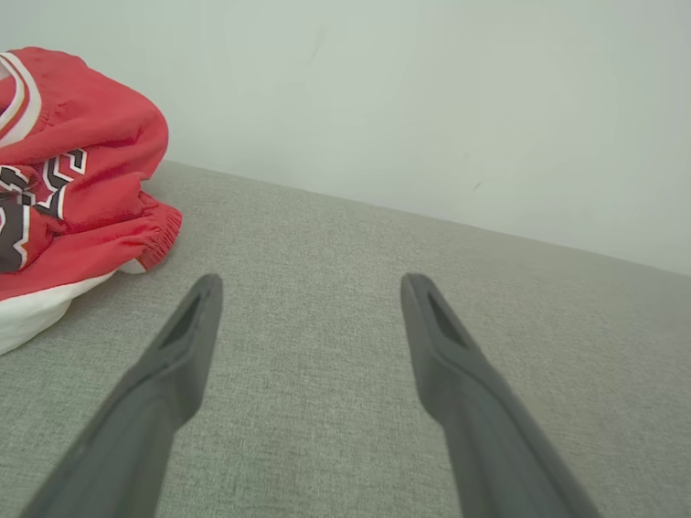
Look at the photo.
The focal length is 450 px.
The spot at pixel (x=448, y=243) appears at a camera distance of 42 centimetres.
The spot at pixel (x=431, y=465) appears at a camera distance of 22 centimetres.
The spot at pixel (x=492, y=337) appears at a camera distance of 31 centimetres.
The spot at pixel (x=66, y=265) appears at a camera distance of 22 centimetres.
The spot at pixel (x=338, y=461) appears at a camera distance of 20 centimetres.
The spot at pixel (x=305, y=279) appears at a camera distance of 31 centimetres.
